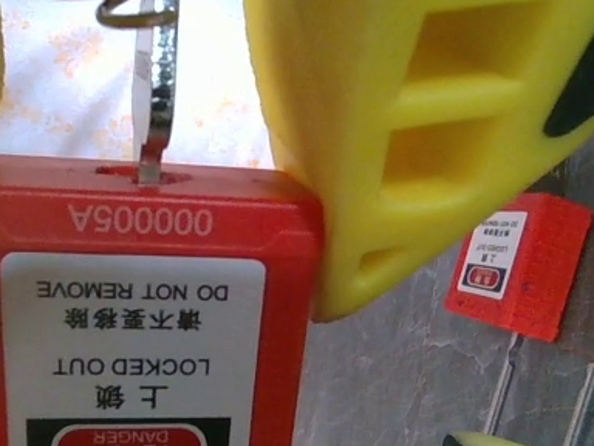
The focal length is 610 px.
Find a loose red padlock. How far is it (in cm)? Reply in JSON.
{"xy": [518, 264], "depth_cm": 19.3}
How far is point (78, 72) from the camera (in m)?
0.543
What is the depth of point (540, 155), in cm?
5.6
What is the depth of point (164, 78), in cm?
6.1
